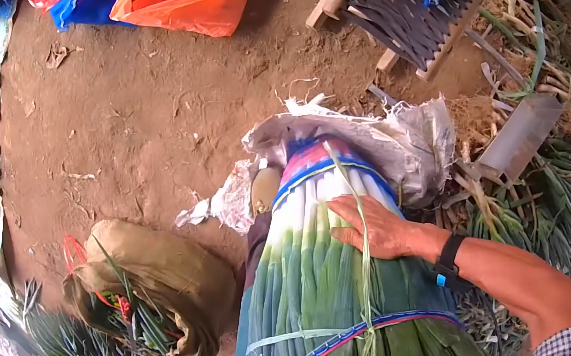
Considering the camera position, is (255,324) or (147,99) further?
(147,99)

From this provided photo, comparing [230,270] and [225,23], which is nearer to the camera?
[225,23]

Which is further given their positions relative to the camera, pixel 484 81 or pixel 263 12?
pixel 484 81

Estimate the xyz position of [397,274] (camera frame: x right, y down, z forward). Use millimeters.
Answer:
(159, 136, 367)

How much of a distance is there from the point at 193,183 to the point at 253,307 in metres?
0.518

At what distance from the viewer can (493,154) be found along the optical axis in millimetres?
642

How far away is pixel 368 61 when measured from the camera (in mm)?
697

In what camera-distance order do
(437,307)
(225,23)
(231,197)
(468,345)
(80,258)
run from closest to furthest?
(468,345) → (437,307) → (225,23) → (231,197) → (80,258)

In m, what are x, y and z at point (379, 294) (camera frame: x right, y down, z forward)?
(0.125, 0.156, 0.343)

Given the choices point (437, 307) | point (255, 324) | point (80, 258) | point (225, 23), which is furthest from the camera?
point (80, 258)

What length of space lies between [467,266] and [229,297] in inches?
35.69

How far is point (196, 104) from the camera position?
76.3 centimetres

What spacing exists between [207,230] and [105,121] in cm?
50.9

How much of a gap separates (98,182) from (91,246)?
0.822 feet

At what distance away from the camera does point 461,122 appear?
26.11 inches

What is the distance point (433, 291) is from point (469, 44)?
73.7 centimetres

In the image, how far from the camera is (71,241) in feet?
3.089

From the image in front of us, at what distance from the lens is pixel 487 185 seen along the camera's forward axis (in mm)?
747

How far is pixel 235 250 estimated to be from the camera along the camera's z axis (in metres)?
0.975

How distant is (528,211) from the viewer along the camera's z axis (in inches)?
30.43

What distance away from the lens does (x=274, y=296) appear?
44.2 cm

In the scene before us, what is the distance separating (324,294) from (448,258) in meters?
0.174

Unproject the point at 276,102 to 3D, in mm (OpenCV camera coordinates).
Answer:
(-26, -208, 760)
